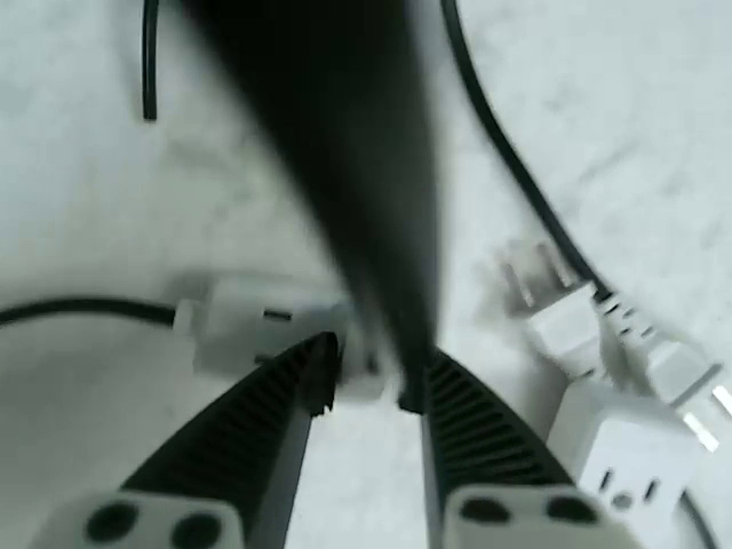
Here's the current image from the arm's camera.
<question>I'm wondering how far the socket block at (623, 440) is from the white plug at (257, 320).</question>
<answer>Around 10.0 centimeters.</answer>
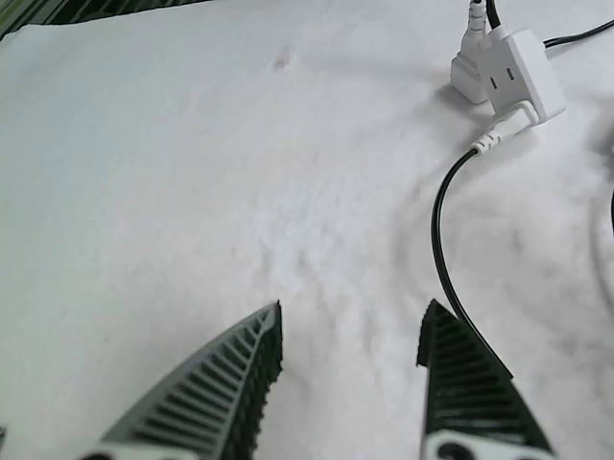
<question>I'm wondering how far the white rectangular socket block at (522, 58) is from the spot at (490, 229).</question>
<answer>Around 9.0 centimeters.</answer>
